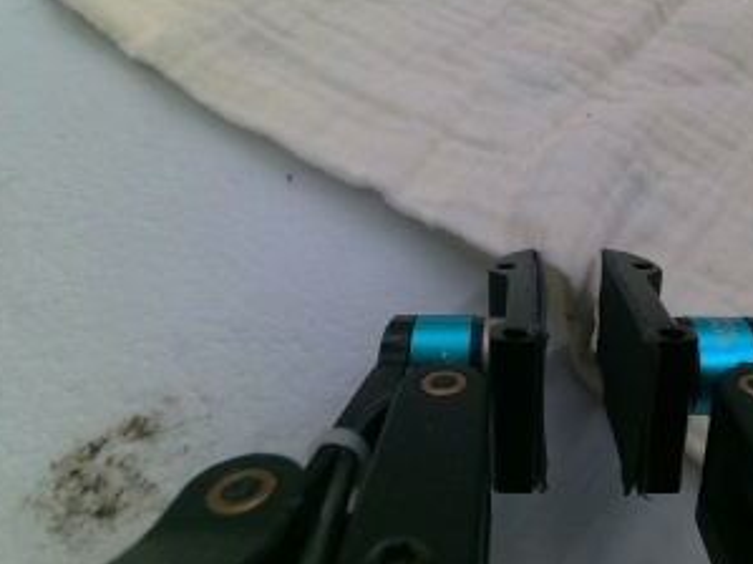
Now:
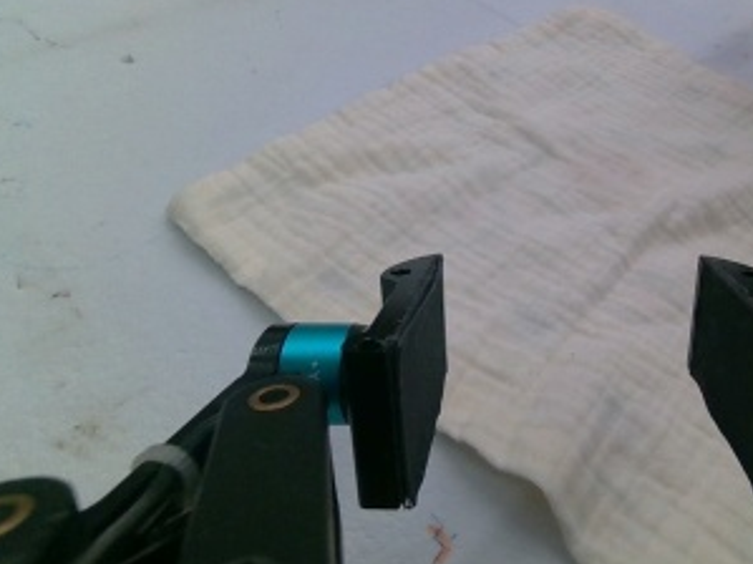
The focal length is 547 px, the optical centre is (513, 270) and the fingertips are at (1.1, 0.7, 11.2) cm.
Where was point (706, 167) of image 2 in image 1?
out of view
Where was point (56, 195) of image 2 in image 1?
out of view
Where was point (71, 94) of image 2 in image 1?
out of view
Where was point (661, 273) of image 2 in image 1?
[711, 21]
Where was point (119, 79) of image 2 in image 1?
out of view
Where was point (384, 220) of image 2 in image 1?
out of view
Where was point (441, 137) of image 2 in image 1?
out of view
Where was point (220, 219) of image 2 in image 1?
out of view
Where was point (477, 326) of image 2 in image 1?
[455, 92]
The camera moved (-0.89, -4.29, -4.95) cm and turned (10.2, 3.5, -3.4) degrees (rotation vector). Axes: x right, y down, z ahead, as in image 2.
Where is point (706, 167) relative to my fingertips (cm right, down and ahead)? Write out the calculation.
Same point in image 1: out of view, so can't triangulate
Depth: about 28.7 cm
Right of the camera = (x - centre x) * depth / focal length = (706 - 513) * 28.7 / 547 = 10.1 cm
Down from the camera = (y - centre y) * depth / focal length = (167 - 270) * 28.7 / 547 = -5.4 cm
From the fingertips = (right, down, depth) - fingertips = (10.1, -5.4, 28.7) - (1.1, 0.7, 11.2) = (9.0, -6.1, 17.5) cm
Between the fingers? no
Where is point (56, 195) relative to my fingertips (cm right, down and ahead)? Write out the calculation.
Same point in image 1: out of view, so can't triangulate
Depth: about 20.8 cm
Right of the camera: about -17.6 cm
Down from the camera: about -2.9 cm
From the fingertips = (right, down, depth) - fingertips = (-17.6, -2.9, 20.8) - (1.1, 0.7, 11.2) = (-18.7, -3.6, 9.6) cm
Between the fingers? no
